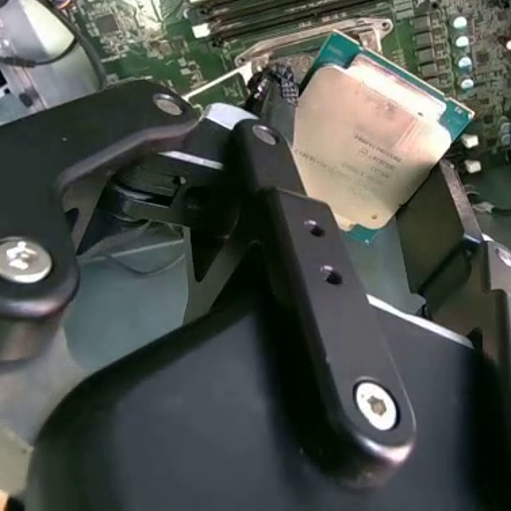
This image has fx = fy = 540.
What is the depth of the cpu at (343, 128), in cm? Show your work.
True size ≈ 4.3 cm
Edge pixels: (299, 101), (425, 177)
Size in the image = √((425 - 299)² + (177 - 101)²) = 147 px
Distance = focal length · true size / size in the image = 540 · 4.3 / 147 = 15.8 cm
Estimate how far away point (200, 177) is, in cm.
10.7
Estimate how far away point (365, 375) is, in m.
0.067
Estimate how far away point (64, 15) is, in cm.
32.5
